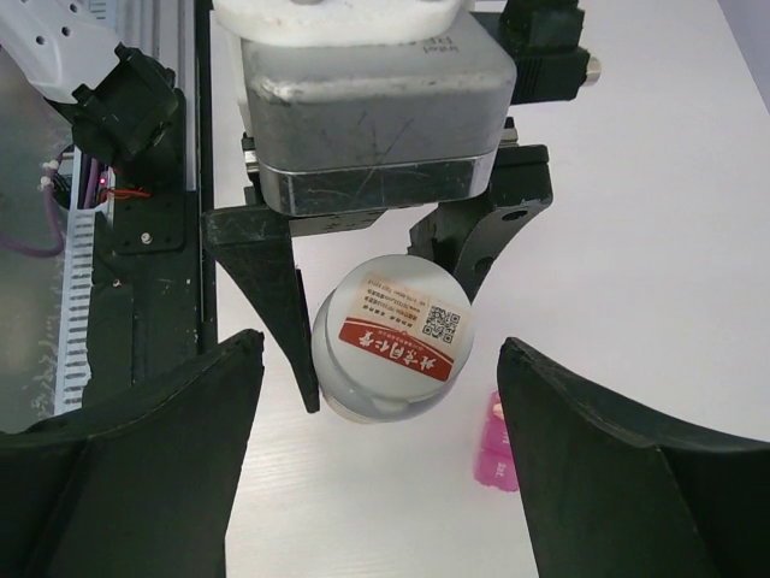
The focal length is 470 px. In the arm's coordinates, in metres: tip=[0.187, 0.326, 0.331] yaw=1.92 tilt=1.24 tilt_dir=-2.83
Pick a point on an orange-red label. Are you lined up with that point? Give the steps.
Orange-red label: pixel (413, 330)
Spot straight below the gripper: (377, 345)
Offset right in the image ≈ 0.007 m
Offset up in the image ≈ -0.002 m
Image right, in the arm's axes = (cos(yaw), sin(yaw)) = (cos(1.92), sin(1.92)) = (-0.342, 0.940)
Image up, in the arm's axes = (-sin(yaw), cos(yaw)) = (-0.940, -0.342)
Move = offset right × image right + offset up × image up = 0.007 × (-0.342, 0.940) + (-0.002) × (-0.940, -0.342) = (-0.001, 0.007) m
Target = tip + move = (0.187, 0.326) + (-0.001, 0.007) = (0.186, 0.333) m
Length of the move = √((-0.001)² + 0.007²) = 0.007 m
Lined up (within 0.02 m)? 0.007 < 0.02, so yes
